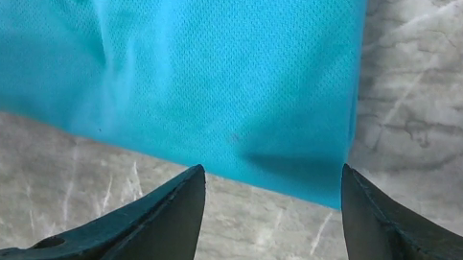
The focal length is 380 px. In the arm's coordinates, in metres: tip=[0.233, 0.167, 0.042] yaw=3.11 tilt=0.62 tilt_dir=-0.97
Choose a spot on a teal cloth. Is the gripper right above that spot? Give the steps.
Teal cloth: at (184, 33)
Going straight down, the gripper lands at: (286, 160)
Error right in the image ≈ -0.043 m
Error up in the image ≈ 0.052 m
Image right, in the arm's axes = (cos(yaw), sin(yaw)) = (cos(3.11), sin(3.11)) = (-1.000, 0.032)
Image up, in the arm's axes = (-sin(yaw), cos(yaw)) = (-0.032, -1.000)
Move = error right · image right + error up · image up = -0.043 · (-1.000, 0.032) + 0.052 · (-0.032, -1.000) = (0.041, -0.053) m
Goal = tip + move = (0.233, 0.167) + (0.041, -0.053) = (0.274, 0.114) m
Length of the move = √(0.041² + (-0.053)²) = 0.067 m
Lined up (within 0.02 m)? 0.067 ≥ 0.02, so no
